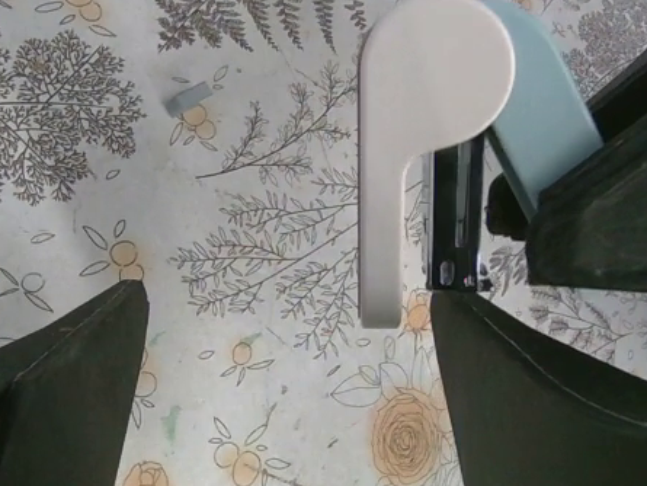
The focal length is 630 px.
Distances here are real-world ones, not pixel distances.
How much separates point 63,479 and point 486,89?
0.299 feet

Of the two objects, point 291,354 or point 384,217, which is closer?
point 384,217

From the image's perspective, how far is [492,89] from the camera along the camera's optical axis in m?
0.104

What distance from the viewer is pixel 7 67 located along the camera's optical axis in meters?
0.204

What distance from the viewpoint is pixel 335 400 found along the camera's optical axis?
0.261m

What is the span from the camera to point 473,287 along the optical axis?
12.3cm

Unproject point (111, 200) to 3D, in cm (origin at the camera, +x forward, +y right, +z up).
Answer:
(21.8, -7.5, 1.5)

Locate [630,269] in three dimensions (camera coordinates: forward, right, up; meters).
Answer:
(0.110, 0.053, -0.005)

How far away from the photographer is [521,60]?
0.106 metres

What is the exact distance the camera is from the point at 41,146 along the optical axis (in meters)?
0.207

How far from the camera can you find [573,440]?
77 millimetres

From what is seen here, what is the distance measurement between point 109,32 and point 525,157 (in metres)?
0.174

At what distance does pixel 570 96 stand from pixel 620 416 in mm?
60

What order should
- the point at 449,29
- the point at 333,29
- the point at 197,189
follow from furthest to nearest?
the point at 333,29 → the point at 197,189 → the point at 449,29

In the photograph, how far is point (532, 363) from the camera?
9.3cm

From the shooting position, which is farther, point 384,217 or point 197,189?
point 197,189

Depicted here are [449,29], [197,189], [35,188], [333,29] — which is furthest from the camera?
[333,29]

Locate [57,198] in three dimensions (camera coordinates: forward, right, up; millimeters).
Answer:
(208, -90, 15)

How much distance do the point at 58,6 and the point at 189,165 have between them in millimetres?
73

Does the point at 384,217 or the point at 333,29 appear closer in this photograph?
the point at 384,217

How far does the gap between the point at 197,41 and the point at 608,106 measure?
167mm

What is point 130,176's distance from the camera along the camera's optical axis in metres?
0.223

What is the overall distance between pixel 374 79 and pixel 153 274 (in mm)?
145
